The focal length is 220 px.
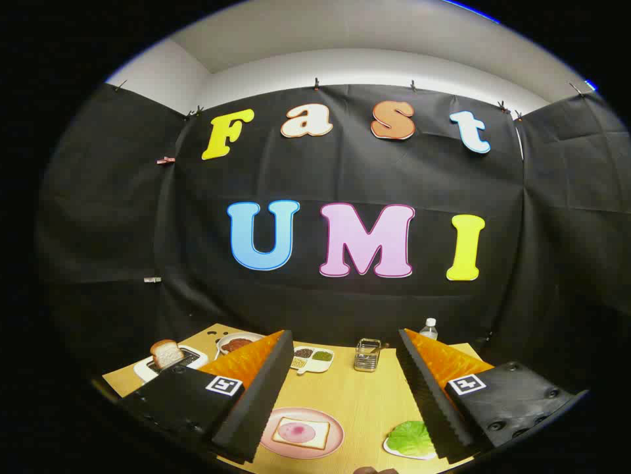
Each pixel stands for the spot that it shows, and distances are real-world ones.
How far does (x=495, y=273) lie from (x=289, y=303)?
0.90 meters

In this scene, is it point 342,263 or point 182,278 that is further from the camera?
point 182,278

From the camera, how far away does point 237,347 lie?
0.67 metres

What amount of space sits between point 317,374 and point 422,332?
0.38 m

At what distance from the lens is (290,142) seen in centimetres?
85.8

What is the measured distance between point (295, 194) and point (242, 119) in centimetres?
61.5

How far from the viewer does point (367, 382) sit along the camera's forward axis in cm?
49.9

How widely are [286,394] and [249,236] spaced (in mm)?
690

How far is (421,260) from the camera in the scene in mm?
737

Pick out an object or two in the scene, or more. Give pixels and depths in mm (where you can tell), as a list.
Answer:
- small white tray (393,451)
- wooden table (357,401): 407 mm
- small metal wire holder (368,355)
- pink plate (275,446)
- clear water bottle (428,328)
- white toaster (146,370)

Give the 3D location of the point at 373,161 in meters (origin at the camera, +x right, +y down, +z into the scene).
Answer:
(0.216, -0.343, 0.780)

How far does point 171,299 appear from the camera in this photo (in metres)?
0.92

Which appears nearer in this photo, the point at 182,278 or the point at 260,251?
the point at 260,251

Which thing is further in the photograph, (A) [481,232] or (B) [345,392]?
(A) [481,232]

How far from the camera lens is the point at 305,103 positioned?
0.86 m

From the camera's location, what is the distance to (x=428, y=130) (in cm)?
73.3

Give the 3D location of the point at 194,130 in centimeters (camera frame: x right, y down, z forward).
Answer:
(-77.3, -74.2, 100.2)

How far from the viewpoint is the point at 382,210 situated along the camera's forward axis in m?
0.77
